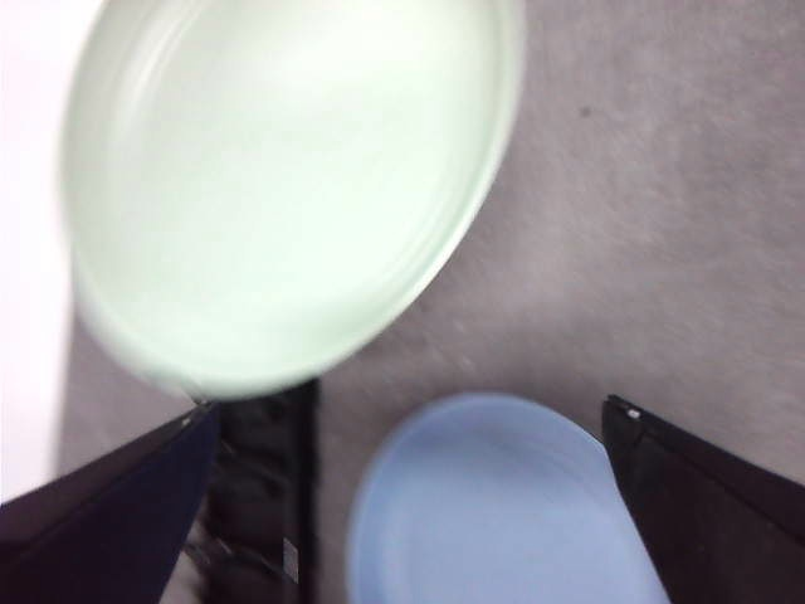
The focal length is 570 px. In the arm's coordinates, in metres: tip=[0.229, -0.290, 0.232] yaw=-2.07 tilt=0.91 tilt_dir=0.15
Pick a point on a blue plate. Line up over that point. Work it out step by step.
Blue plate: pixel (503, 516)
Where the gripper would land: (411, 418)
Gap right in the image ≈ -0.097 m, after correcting for the viewing angle (in raw pixels, the point is right of the landing spot)
Gap up in the image ≈ -0.028 m
Image right, in the arm's axes = (cos(yaw), sin(yaw)) = (cos(-2.07), sin(-2.07)) = (-0.479, -0.878)
Image up, in the arm's axes = (-sin(yaw), cos(yaw)) = (0.878, -0.479)
Move = gap right × image right + gap up × image up = -0.097 × (-0.479, -0.878) + (-0.028) × (0.878, -0.479) = (0.022, 0.099) m
Target = tip + move = (0.229, -0.290) + (0.022, 0.099) = (0.251, -0.191) m
Length of the move = √(0.022² + 0.099²) = 0.101 m
Lined up before the move (within 0.02 m)? 0.101 ≥ 0.02, so no
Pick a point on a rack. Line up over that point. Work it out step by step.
Rack: pixel (266, 492)
Where the gripper would land: (411, 418)
Gap right in the image ≈ -0.008 m
Gap up in the image ≈ -0.015 m
Image right, in the arm's axes = (cos(yaw), sin(yaw)) = (cos(-2.07), sin(-2.07)) = (-0.479, -0.878)
Image up, in the arm's axes = (-sin(yaw), cos(yaw)) = (0.878, -0.479)
Move = gap right × image right + gap up × image up = -0.008 × (-0.479, -0.878) + (-0.015) × (0.878, -0.479) = (-0.009, 0.014) m
Target = tip + move = (0.229, -0.290) + (-0.009, 0.014) = (0.220, -0.276) m
Length of the move = √((-0.009)² + 0.014²) = 0.017 m
Lined up before the move (within 0.02 m)? 0.017 < 0.02, so yes
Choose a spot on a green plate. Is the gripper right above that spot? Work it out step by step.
Green plate: pixel (278, 189)
Where the gripper would land: (411, 418)
Gap right in the image ≈ -0.094 m
Gap up in the image ≈ 0.107 m
Image right, in the arm's axes = (cos(yaw), sin(yaw)) = (cos(-2.07), sin(-2.07)) = (-0.479, -0.878)
Image up, in the arm's axes = (-sin(yaw), cos(yaw)) = (0.878, -0.479)
Move = gap right × image right + gap up × image up = -0.094 × (-0.479, -0.878) + 0.107 × (0.878, -0.479) = (0.139, 0.031) m
Target = tip + move = (0.229, -0.290) + (0.139, 0.031) = (0.368, -0.259) m
Length of the move = √(0.139² + 0.031²) = 0.142 m
Lined up (within 0.02 m)? 0.142 ≥ 0.02, so no
